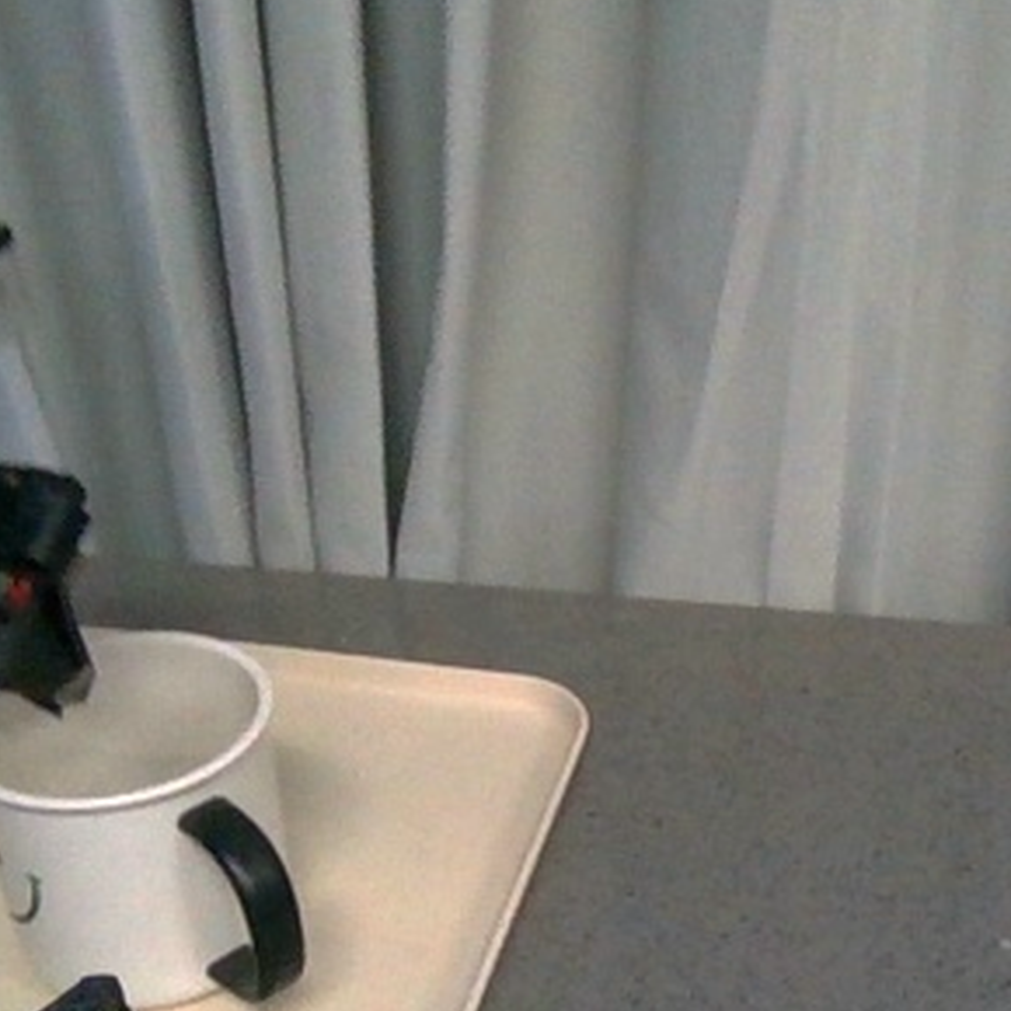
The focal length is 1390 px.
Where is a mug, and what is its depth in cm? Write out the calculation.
Location: (102, 821)
Opposite edges: (1, 877), (274, 762)
Apparent size = √((274 - 1)² + (877 - 762)²) = 296 px
Actual size ≈ 8.6 cm
Distance = focal length × actual size / apparent size = 1390 × 8.6 / 296 = 40.4 cm
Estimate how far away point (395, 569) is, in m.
0.693
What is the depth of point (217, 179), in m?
0.584
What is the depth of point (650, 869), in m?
0.492
